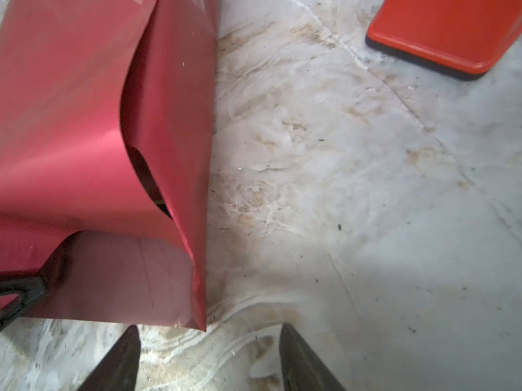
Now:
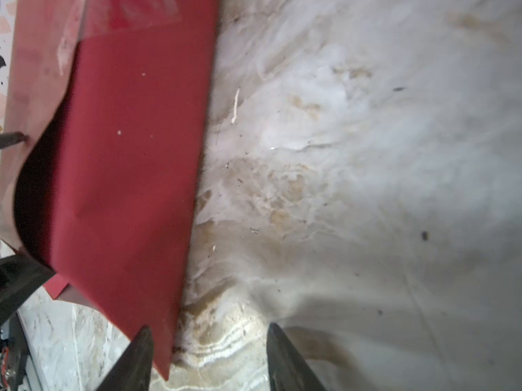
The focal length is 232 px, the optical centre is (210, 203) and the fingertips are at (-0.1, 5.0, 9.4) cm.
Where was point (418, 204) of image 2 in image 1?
[335, 208]
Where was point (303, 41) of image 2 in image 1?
[262, 100]
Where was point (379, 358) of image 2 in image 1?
[318, 312]
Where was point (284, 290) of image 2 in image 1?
[249, 275]
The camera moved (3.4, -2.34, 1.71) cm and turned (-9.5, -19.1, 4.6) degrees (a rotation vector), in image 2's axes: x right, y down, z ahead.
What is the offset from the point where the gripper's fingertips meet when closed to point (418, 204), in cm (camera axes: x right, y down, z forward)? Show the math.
Match in image 1: (335, 208)
Lens distortion: small
Without the rotation = (335, 208) rotated by (9.5, 19.1, -4.6) degrees = (464, 147)
Parallax in y = 147 - 204 = -57 px
Pixels from centre = 147 - 203 = -56 px
Depth = (focal length * move down - pixels from centre * move ahead) / parallax = (232 * (-2.34) - (-56) * 1.71) / (-57) = (-542.88 - (-95.76)) / (-57) = -447.12 / (-57) = 7.8 cm
Right of the camera = (x - centre x) * depth / focal length = (418 - 210) * 7.8 / 232 = 7.0 cm
Down from the camera = (y - centre y) * depth / focal length = (204 - 203) * 7.8 / 232 = 0.0 cm
From the fingertips = (right, down, depth) - fingertips = (7.0, 0.0, 7.8) - (-0.1, 5.0, 9.4) = (7.1, -5.0, -1.6) cm
Between the fingers? no
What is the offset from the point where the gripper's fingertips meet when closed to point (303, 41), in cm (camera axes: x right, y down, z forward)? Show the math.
Match in image 1: (262, 100)
Lens distortion: small
Without the rotation = (262, 100) rotated by (9.5, 19.1, -4.6) degrees = (352, 20)
Parallax in x = 352 - 303 = 49 px
Pixels from centre = 352 - 210 = 142 px
Depth = (focal length * move right - pixels from centre * move ahead) / parallax = (232 * 3.4 - 142 * 1.71) / 49 = (788.8 - 242.82) / 49 = 545.98 / 49 = 11.1 cm
Right of the camera ≈ 4.4 cm
Down from the camera ≈ -7.3 cm
From the fingertips = (right, down, depth) - fingertips = (4.4, -7.3, 11.1) - (-0.1, 5.0, 9.4) = (4.5, -12.3, 1.7) cm
Between the fingers? no
